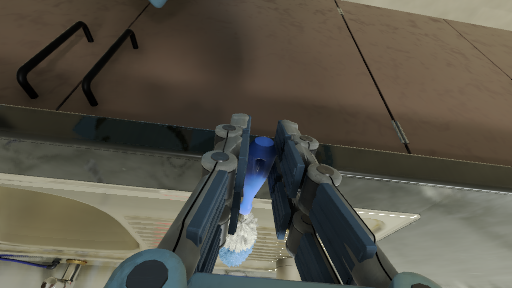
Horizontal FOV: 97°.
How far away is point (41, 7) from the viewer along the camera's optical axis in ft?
1.537

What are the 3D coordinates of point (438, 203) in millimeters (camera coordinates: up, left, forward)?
(-75, -230, 286)

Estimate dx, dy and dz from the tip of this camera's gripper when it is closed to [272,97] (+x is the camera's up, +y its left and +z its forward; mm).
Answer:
(92, -26, 244)

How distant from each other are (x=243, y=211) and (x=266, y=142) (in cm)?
10.9

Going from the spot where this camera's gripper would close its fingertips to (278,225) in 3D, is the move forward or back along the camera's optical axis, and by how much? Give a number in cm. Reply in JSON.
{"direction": "back", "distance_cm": 2.9}

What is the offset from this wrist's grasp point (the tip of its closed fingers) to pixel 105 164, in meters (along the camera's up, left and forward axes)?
(-0.011, 0.165, 0.096)

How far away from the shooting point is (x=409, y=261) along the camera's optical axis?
1.679 feet

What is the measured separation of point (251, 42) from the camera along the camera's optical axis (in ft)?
1.647

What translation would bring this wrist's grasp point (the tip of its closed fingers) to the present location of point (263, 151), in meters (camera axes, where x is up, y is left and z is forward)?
(0.006, -0.002, -0.008)

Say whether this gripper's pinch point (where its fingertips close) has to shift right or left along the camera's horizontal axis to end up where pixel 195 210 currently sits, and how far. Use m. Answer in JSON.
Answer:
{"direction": "left", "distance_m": 0.021}

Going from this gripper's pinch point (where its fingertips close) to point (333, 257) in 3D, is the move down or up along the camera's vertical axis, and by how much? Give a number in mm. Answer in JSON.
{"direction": "down", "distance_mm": 28}

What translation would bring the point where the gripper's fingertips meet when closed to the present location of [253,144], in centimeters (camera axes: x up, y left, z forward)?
(1.1, 0.4, -0.8)

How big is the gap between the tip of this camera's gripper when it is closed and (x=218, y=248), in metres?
0.061

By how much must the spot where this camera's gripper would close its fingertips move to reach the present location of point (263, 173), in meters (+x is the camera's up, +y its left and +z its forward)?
(-0.010, -0.002, 0.011)

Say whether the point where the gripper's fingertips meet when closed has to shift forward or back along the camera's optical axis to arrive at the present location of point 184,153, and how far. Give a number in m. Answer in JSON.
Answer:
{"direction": "forward", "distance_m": 0.079}

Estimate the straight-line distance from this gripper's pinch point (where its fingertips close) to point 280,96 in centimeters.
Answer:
26.9

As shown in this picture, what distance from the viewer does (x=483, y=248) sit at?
42.0 cm

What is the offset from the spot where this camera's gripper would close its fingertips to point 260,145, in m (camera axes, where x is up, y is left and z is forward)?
(0.010, 0.000, -0.010)
